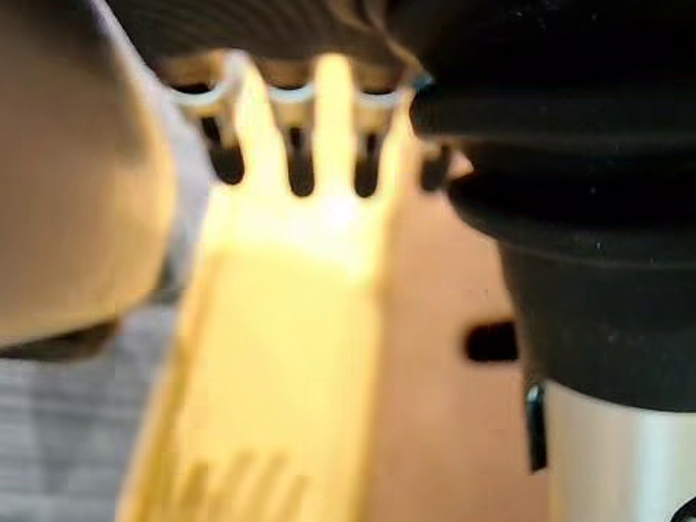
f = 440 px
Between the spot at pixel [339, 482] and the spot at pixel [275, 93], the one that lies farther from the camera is the spot at pixel [339, 482].
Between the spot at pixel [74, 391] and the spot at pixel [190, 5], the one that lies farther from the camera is the spot at pixel [74, 391].
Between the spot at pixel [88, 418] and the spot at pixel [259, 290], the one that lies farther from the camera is the spot at pixel [88, 418].
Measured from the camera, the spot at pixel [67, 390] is three hundred sixty-eight millimetres away.
